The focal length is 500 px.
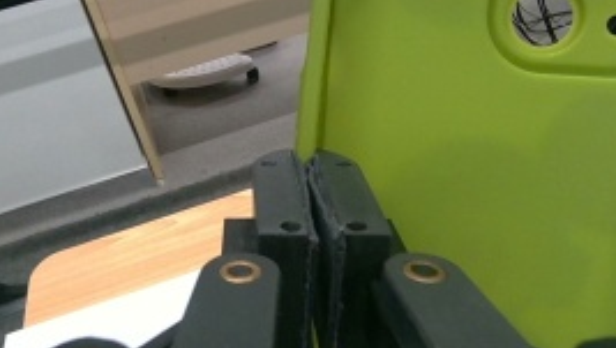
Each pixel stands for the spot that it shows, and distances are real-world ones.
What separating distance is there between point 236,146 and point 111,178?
402 millimetres

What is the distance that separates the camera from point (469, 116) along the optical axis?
6.51 inches

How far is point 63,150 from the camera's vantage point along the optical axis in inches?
52.38

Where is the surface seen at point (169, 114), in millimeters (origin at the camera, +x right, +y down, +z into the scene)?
(-521, -225, 1830)

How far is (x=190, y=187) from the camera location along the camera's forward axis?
1.460 m

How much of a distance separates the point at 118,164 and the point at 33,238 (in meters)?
0.322

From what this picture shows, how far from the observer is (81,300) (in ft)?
1.233

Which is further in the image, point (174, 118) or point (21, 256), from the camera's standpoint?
point (174, 118)

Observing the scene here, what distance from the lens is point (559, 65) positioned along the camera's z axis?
0.532 feet

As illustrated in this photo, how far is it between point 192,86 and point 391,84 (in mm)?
1784

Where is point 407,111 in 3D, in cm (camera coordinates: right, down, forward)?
(3.1, -2.0, 16.5)

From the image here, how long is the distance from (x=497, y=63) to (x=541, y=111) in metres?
0.021

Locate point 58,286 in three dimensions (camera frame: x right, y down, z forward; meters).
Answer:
(-0.204, 0.093, 0.390)

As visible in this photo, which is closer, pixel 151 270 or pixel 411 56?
pixel 411 56

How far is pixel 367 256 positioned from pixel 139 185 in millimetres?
1494

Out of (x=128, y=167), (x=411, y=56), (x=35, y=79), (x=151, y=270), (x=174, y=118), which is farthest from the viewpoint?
(x=174, y=118)

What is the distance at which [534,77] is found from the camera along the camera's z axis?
163mm

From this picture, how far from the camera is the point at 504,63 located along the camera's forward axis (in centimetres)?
16.2

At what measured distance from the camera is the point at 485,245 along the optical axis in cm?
17.1

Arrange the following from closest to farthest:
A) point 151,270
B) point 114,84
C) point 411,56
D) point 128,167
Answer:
point 411,56 → point 151,270 → point 114,84 → point 128,167

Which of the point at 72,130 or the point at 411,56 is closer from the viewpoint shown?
the point at 411,56

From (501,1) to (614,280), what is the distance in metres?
0.095

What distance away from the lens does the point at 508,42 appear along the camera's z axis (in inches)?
6.33
